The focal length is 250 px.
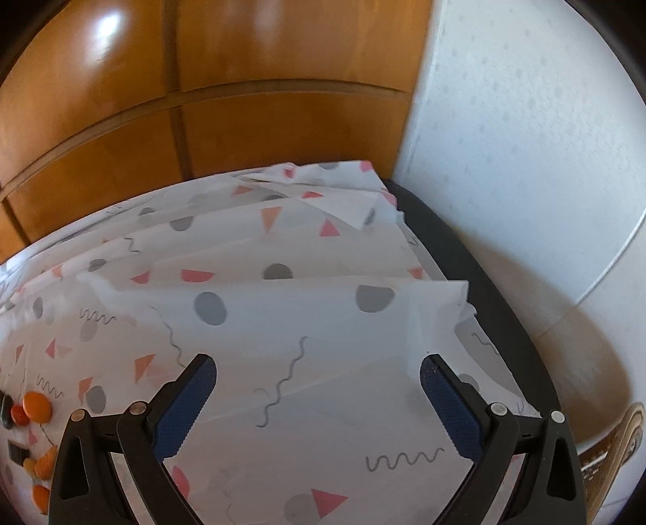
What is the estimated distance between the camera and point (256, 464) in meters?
0.149

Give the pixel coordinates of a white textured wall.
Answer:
(525,141)

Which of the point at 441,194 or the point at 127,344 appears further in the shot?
the point at 441,194

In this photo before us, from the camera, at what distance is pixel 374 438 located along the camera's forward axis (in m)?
0.169

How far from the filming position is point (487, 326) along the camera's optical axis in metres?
0.247

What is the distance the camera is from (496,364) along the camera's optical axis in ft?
0.705

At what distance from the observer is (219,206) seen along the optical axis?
31.6 centimetres

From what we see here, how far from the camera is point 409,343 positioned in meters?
0.194

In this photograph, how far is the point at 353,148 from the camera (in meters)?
0.396

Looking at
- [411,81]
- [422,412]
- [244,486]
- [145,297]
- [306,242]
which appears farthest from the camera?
[411,81]

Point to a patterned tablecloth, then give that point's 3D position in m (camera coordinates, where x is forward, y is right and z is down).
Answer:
[282,315], at (0.200, -0.028, 0.027)

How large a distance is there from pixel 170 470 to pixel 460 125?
556mm

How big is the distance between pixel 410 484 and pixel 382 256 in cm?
24.6

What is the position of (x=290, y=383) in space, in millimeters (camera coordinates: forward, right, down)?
(190, -22, 83)

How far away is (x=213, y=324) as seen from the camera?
203 mm

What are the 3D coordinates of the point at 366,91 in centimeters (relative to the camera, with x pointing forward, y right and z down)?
(31.3, 8.0, -31.3)

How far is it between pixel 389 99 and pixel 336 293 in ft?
1.226

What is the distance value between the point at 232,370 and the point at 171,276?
12.8 cm
